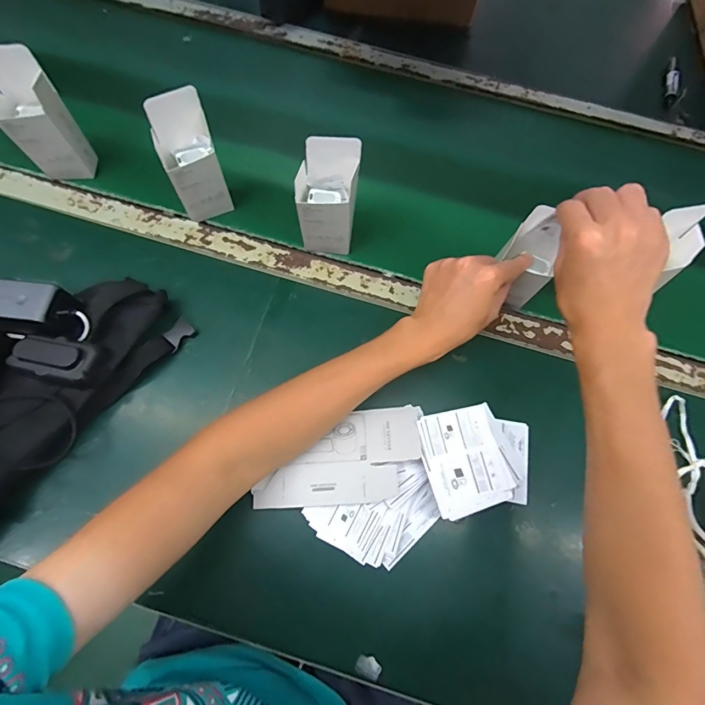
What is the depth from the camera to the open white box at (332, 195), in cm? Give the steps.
Opposite edges: (332, 136), (318, 254)
Actual span parallel to the image plane ≈ 14.8 cm
Span in the image = √((332 - 318)² + (254 - 136)²) = 119 px
Focal length ≈ 390 px
Depth = focal length · actual span / span in the image = 390 · 14.8 / 119 = 48.5 cm
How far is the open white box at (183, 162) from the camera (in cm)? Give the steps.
Opposite edges: (166, 92), (208, 219)
Actual span parallel to the image plane ≈ 17.0 cm
Span in the image = √((208 - 166)² + (219 - 92)²) = 134 px
Depth = focal length · actual span / span in the image = 390 · 17.0 / 134 = 49.5 cm
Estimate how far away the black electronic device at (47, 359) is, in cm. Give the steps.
Opposite edges: (11, 350), (93, 365)
Actual span parallel to the image plane ≈ 9.1 cm
Span in the image = √((93 - 11)² + (365 - 350)²) = 83 px
Depth = focal length · actual span / span in the image = 390 · 9.1 / 83 = 42.8 cm
